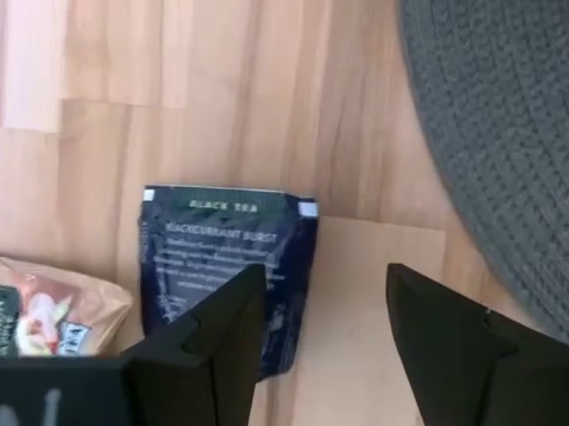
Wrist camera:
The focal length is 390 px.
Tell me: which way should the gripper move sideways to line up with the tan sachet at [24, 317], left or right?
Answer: left
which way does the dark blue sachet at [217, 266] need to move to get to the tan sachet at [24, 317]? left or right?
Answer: left
